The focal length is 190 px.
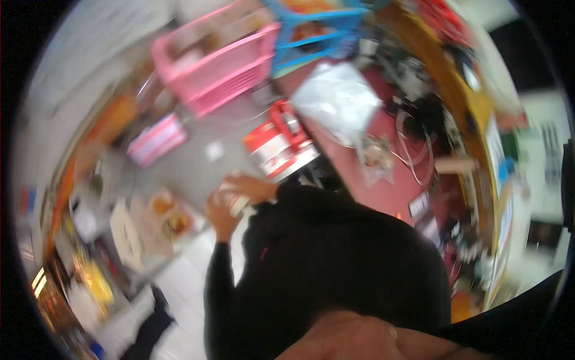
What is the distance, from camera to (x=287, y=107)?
613 mm

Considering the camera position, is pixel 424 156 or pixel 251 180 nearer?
pixel 251 180

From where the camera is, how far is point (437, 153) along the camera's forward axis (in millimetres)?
811

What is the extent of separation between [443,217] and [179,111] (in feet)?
4.670

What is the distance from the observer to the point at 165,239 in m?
0.562

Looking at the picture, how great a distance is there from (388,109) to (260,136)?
0.592m

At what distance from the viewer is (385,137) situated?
0.676 meters

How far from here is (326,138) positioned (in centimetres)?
69.2

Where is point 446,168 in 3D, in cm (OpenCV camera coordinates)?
(92.2, -10.3, 83.5)

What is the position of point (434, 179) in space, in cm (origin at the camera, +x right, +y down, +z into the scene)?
(78.5, -3.1, 81.8)

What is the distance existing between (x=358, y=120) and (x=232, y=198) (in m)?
0.556

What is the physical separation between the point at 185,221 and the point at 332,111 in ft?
2.365

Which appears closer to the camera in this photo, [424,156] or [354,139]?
[354,139]

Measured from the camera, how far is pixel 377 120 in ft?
2.299

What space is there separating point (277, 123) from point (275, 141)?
0.069 m

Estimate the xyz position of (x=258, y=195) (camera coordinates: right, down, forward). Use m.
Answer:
(-0.126, 0.035, 0.648)

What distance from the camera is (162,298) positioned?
1279 mm

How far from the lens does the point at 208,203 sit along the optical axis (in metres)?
0.583

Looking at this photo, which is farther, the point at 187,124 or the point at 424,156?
the point at 424,156

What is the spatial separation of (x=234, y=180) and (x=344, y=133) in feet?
1.459

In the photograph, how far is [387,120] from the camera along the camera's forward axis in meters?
0.728
